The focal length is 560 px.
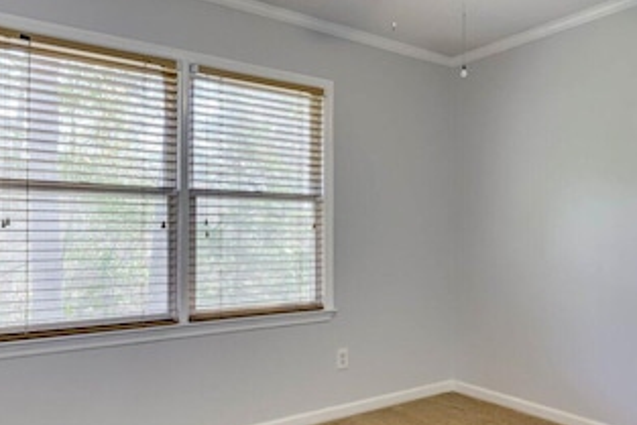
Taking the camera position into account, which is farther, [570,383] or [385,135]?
[385,135]

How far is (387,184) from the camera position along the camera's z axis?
374 centimetres

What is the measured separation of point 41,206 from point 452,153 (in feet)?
8.48

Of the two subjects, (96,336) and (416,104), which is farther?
(416,104)

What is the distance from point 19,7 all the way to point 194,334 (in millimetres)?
1702

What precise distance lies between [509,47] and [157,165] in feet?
7.63

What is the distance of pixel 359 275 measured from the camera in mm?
3606

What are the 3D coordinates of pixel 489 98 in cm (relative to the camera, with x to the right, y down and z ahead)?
(121, -79, 379)

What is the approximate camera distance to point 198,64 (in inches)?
124

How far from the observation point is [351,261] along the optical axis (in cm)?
358

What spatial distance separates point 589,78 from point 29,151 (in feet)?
9.51

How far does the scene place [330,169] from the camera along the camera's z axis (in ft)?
11.6

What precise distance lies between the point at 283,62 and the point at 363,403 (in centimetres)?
217

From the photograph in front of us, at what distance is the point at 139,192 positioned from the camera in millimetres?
2943

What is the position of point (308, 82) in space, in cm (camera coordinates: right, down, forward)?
(-3, -78, 347)

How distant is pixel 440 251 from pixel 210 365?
5.78 ft

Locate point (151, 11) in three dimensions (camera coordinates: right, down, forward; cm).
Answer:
(-80, -100, 306)

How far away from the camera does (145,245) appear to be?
9.75ft

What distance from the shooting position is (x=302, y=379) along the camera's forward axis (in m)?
3.38

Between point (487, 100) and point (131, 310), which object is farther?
point (487, 100)

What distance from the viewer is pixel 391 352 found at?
3.70 meters
